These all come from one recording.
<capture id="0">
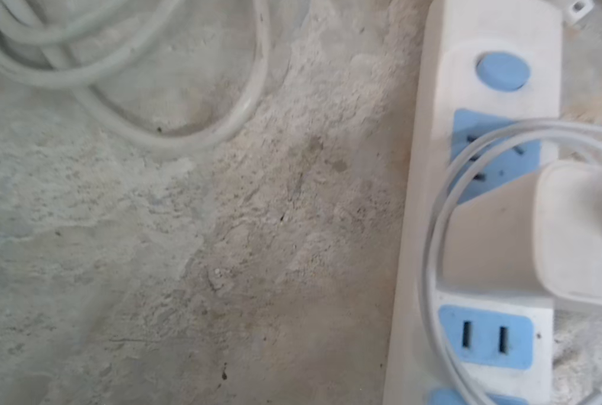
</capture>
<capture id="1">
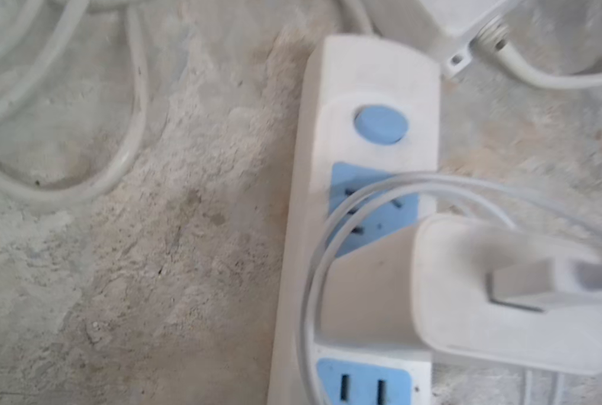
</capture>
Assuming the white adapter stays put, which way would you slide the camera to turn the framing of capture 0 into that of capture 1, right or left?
Right
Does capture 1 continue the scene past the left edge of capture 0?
No
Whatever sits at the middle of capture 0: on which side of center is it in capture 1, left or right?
Left
